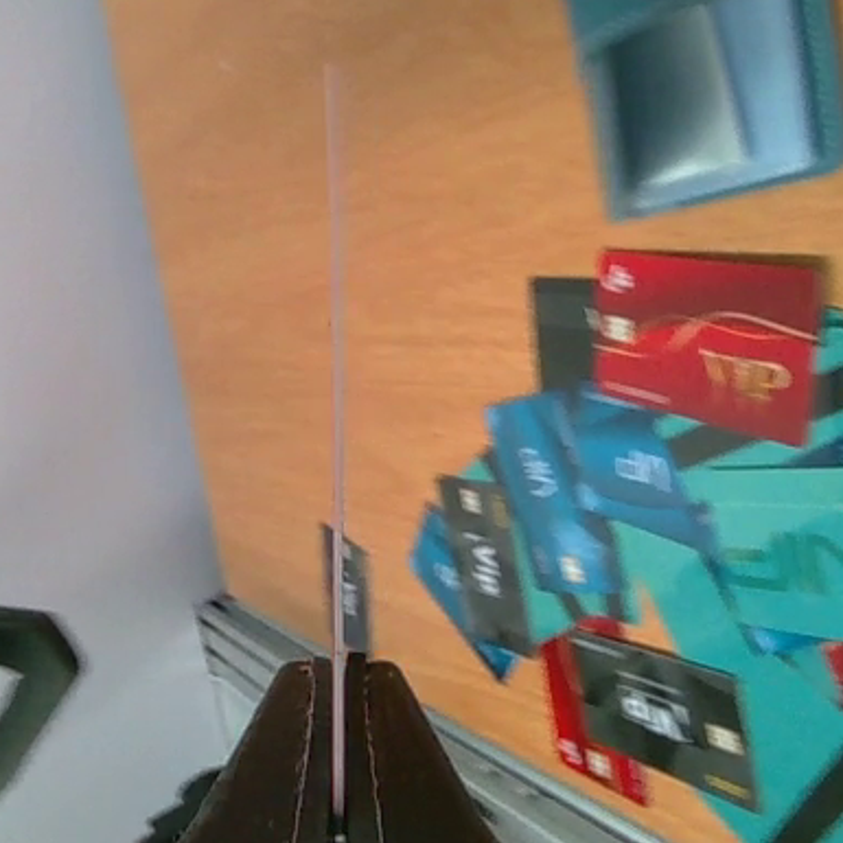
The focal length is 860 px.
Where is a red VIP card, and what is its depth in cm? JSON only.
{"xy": [706, 340], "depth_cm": 28.2}
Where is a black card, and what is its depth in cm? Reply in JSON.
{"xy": [662, 710], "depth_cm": 34.1}
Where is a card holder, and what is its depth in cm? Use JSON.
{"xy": [686, 132], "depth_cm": 26.1}
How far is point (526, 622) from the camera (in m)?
0.41
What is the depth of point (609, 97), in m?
0.28
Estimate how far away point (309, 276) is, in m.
0.51
